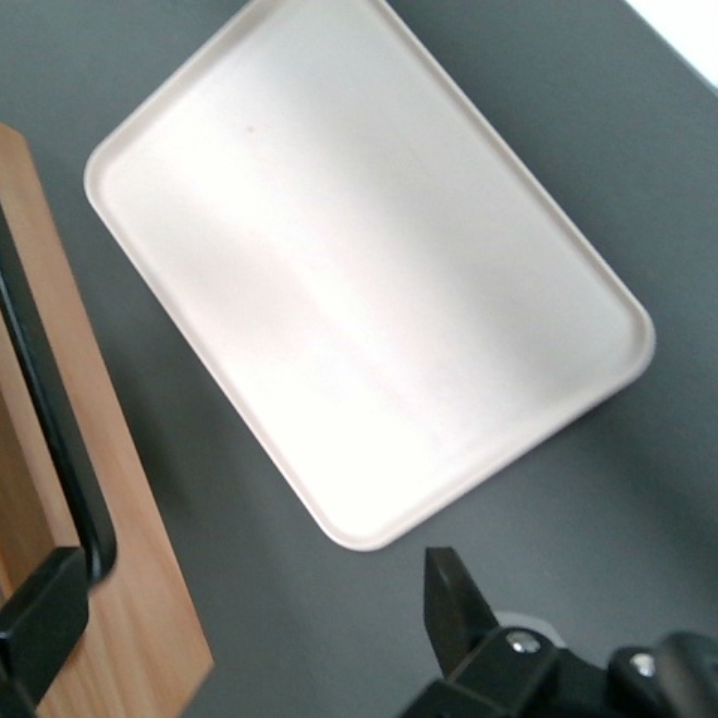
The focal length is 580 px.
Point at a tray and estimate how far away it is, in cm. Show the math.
Pixel: (400, 310)
Edges: (208, 42), (512, 459)
Size in the image = sqrt((512 - 208)^2 + (459 - 42)^2) = 516 px
Physical size ≈ 39.8 cm
Depth = focal length * physical size / size in the image = 580 * 39.8 / 516 = 44.7 cm
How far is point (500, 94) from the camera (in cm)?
41.7
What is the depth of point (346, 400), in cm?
44.2
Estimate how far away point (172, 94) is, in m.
0.469
